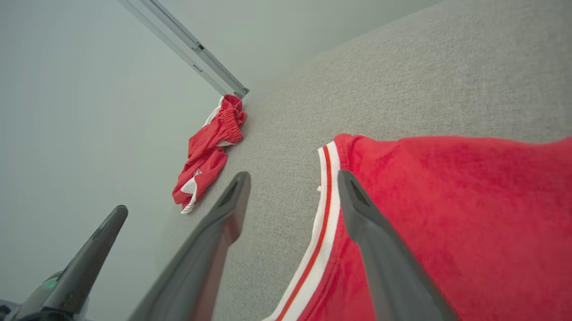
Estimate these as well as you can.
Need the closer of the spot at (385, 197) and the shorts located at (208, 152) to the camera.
spot at (385, 197)

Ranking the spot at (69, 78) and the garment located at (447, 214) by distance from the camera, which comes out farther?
spot at (69, 78)

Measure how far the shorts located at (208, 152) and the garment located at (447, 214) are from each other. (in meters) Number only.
0.376

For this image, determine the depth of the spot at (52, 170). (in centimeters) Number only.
62.1

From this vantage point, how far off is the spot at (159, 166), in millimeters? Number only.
804

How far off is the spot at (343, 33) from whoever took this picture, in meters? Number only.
0.666

